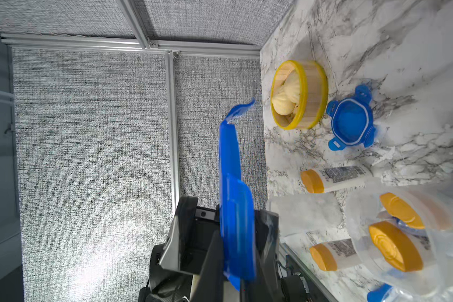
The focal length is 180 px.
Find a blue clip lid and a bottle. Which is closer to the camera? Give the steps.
Blue clip lid: pixel (349, 111), depth ≈ 34.9 cm
Bottle: pixel (323, 180), depth ≈ 29.2 cm
Depths: 29.2 < 34.9
Closer: bottle
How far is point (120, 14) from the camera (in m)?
0.601
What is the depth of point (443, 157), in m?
0.220
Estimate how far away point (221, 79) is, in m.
0.828
